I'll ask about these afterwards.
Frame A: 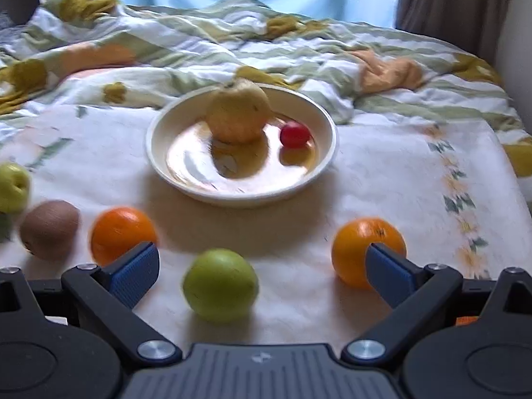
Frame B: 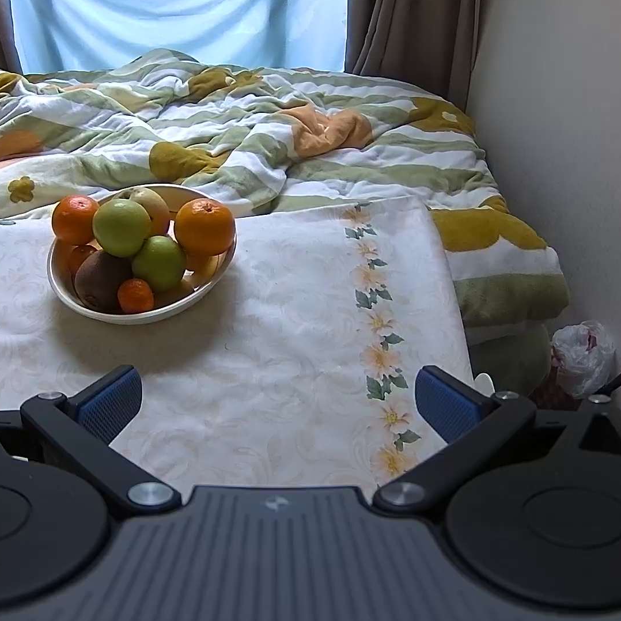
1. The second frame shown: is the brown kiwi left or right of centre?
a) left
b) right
a)
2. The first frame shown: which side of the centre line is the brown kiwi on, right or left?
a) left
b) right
a)
